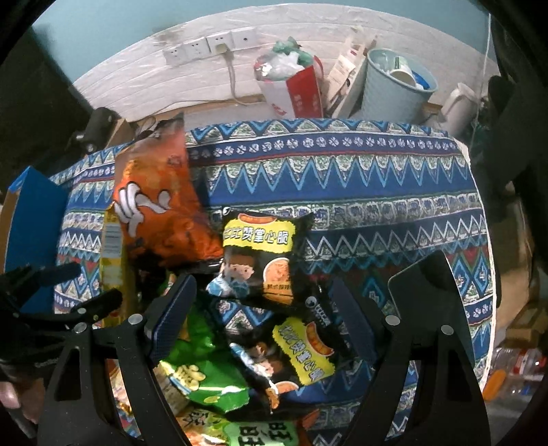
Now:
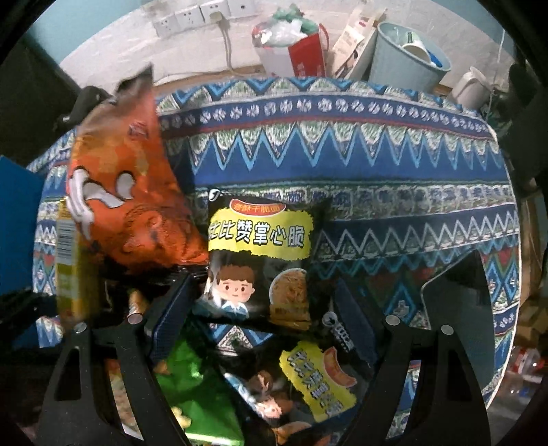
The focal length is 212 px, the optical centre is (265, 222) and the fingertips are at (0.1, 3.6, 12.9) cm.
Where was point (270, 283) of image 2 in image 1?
[264, 267]
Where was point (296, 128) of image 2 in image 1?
[286, 162]
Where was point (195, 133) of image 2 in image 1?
[209, 165]
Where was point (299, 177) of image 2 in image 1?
[288, 198]
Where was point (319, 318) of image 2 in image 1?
[303, 301]
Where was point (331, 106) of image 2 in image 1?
[312, 143]
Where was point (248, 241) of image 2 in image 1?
[250, 240]
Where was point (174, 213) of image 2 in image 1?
[199, 222]
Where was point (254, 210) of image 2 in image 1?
[255, 220]
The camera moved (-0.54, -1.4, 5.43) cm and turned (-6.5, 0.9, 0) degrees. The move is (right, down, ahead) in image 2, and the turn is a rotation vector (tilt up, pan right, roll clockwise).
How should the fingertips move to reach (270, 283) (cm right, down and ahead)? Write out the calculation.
Match in image 1: (264, 267)
Lens distortion: small
With the camera's turn undone = (264, 267) rotated by (6.5, -0.9, 0) degrees = (261, 242)
Shift in y = 242 - 283 = -41 px
Pixels from centre = 242 - 222 = 20 px
Depth = (focal length × move down - pixels from centre × move ahead) / shift = (212 × (-1.4) - 20 × 5.43) / (-41) = (-296.8 - 108.6) / (-41) = -405.4 / (-41) = 9.9 cm
Right of the camera ≈ 0.2 cm
Down from the camera ≈ 3.0 cm
Offset = (right, down, depth) - fingertips = (0.2, 3.0, 9.9) - (0.1, 3.6, 12.9) = (0.1, -0.6, -3.0) cm
If I closed now, would that point be between the fingertips? maybe
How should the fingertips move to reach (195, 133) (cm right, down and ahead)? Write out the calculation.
Match in image 1: (209, 165)
Lens distortion: too large to triangulate
Estimated depth ≈ 16.5 cm
Right of the camera ≈ -6.1 cm
Down from the camera ≈ -7.6 cm
Offset = (right, down, depth) - fingertips = (-6.1, -7.6, 16.5) - (0.1, 3.6, 12.9) = (-6.2, -11.2, 3.6) cm
If I closed now, would that point be between the fingertips? no
